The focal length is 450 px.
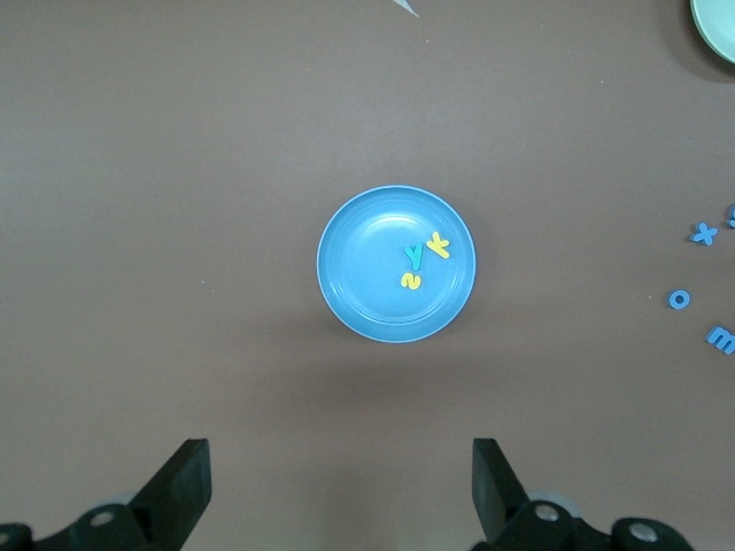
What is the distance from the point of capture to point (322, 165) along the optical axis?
565mm

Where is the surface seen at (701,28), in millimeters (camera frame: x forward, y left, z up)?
(508, -378, 290)

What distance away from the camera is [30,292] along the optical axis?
0.607 meters

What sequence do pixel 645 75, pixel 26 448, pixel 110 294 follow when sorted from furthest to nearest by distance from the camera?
pixel 26 448 > pixel 110 294 > pixel 645 75

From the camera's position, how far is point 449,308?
22.25 inches

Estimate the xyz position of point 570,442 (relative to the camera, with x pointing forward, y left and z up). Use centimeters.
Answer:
(60.6, -27.3, -22.2)

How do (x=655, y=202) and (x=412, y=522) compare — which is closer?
(x=655, y=202)

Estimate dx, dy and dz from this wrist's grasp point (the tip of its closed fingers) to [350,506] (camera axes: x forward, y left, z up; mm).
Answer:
(470, 19, -262)

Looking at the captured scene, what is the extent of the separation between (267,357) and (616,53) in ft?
1.911

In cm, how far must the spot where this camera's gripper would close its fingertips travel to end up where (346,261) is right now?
41.6

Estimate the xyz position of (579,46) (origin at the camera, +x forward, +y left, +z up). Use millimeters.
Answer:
(530, -250, 282)

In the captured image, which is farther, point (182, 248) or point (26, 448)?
point (26, 448)

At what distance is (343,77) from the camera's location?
0.547 m

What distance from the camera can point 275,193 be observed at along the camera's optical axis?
22.53 inches

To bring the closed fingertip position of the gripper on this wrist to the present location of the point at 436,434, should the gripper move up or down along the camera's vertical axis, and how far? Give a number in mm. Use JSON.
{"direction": "down", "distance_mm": 150}

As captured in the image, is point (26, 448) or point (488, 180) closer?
point (488, 180)

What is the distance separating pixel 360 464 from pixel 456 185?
403 millimetres

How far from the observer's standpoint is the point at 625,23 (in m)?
0.525

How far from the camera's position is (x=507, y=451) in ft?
2.005

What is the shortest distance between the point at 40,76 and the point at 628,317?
2.681ft

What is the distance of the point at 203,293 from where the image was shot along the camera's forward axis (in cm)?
59.6

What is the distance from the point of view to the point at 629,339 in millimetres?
581

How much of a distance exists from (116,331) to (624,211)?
691mm

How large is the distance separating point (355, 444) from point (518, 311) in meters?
0.288

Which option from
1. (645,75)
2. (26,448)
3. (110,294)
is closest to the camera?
(645,75)

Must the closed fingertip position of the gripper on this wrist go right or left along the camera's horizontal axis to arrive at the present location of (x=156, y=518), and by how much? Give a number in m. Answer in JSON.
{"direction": "left", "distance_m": 0.045}

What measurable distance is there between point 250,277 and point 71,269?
0.813 feet
